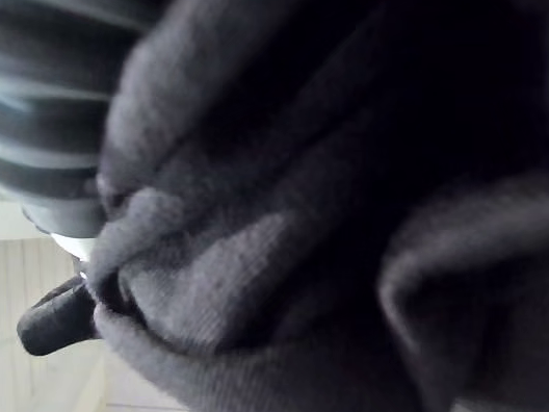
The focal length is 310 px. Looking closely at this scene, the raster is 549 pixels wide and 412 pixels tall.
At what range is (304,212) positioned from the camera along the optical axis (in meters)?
0.055

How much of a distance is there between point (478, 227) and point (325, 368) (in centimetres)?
3.6

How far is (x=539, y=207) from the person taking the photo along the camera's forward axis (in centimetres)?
5.4

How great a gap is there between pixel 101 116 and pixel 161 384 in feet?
0.195

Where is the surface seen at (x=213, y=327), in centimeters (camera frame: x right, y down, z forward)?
(-1.1, 2.2, 5.6)

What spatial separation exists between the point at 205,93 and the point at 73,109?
3.6cm

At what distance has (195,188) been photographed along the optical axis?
6.2 centimetres

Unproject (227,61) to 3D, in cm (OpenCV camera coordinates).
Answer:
(-0.8, -2.3, 5.2)

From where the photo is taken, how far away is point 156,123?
6.0 centimetres

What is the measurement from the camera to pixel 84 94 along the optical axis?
0.065 meters

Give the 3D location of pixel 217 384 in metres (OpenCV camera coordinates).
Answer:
(-0.010, 0.033, 0.056)

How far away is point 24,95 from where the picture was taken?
0.224 feet

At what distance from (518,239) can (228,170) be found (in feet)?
0.176

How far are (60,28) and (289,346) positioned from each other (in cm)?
7.0

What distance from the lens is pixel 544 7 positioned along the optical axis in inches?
2.22

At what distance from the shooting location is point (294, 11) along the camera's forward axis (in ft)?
0.162

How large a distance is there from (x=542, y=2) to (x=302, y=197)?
5.6 cm

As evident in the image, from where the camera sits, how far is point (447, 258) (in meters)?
0.054
